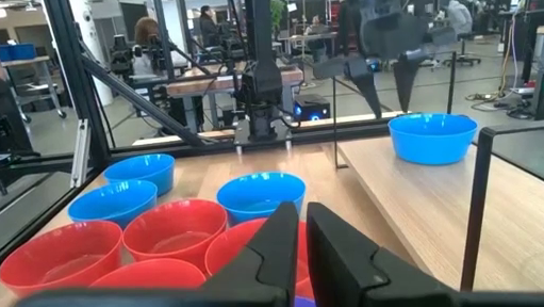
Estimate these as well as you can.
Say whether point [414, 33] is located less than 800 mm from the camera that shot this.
yes
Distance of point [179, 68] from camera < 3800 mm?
yes
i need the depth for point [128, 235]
384 mm
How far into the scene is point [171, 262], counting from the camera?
329 mm
